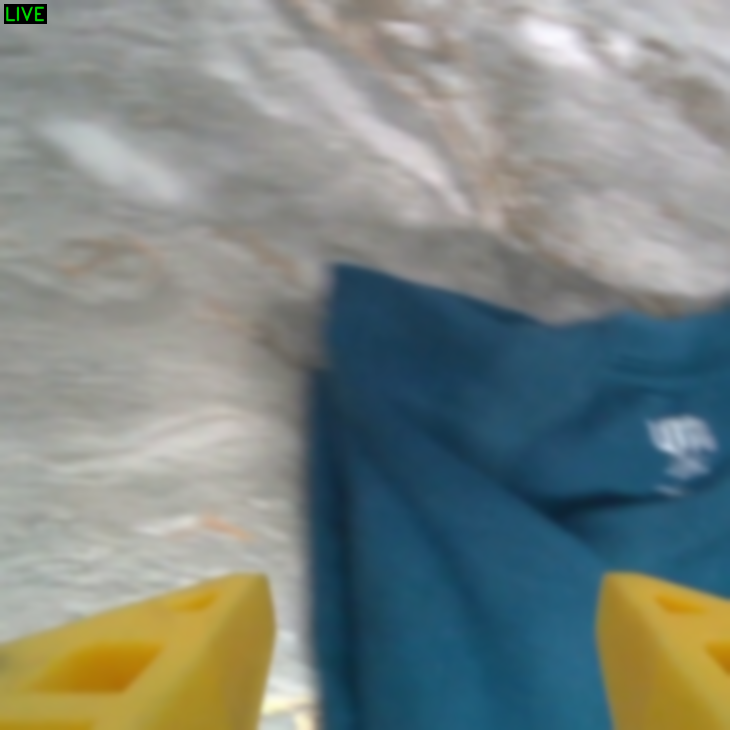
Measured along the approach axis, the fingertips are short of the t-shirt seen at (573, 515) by 0.083 meters.
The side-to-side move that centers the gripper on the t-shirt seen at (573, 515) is 0.043 meters to the right.
